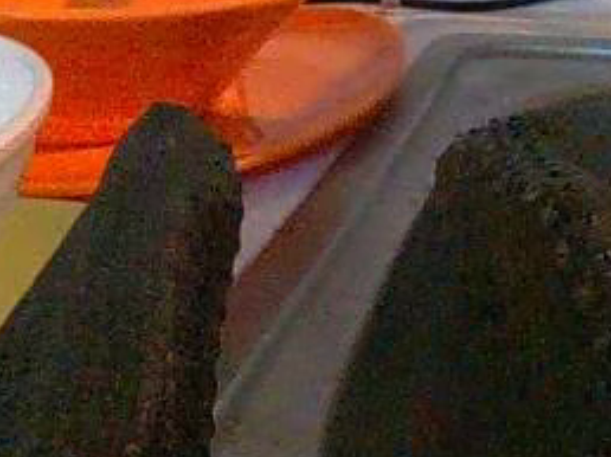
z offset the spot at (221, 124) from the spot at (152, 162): 0.234 m.
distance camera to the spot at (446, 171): 0.105 m.
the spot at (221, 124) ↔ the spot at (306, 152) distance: 0.031 m.
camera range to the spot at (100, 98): 0.294 m.
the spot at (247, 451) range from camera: 0.193 m.
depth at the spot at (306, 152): 0.320 m.
